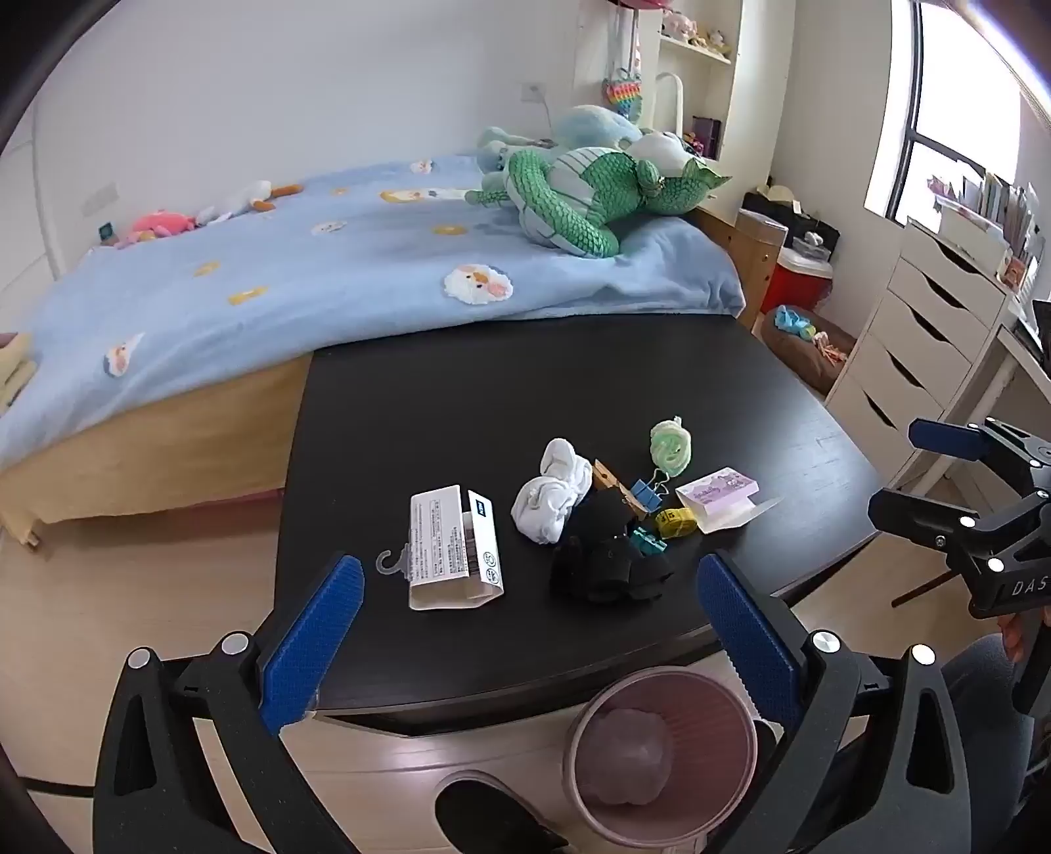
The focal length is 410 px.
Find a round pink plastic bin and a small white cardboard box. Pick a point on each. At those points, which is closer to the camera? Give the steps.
Round pink plastic bin: pixel (709, 722), depth ≈ 36.8 cm
Small white cardboard box: pixel (454, 556), depth ≈ 21.7 cm
Depths: 21.7 < 36.8
Closer to the camera: small white cardboard box
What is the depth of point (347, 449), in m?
0.318
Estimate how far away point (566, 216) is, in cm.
47.7
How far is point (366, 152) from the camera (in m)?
1.061
